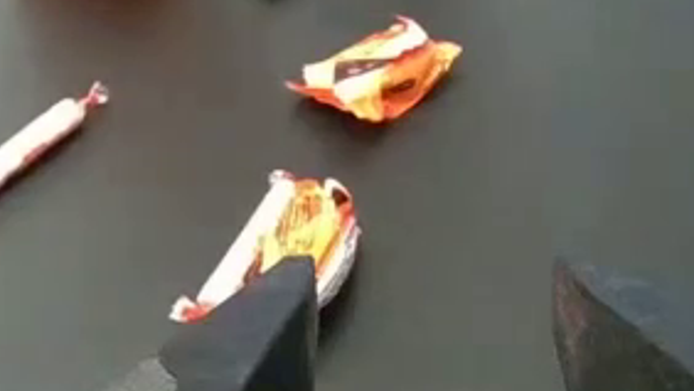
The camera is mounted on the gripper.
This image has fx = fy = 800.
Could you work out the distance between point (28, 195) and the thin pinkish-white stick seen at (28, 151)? about 0.021 m
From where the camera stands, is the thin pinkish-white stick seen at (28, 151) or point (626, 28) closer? the thin pinkish-white stick seen at (28, 151)
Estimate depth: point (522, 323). about 0.276 m
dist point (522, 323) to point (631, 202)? about 0.077 m
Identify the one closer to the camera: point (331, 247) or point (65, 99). point (331, 247)
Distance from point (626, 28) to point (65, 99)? about 0.279 m
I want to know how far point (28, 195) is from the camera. about 0.336 m
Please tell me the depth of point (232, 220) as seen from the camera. about 0.319 m
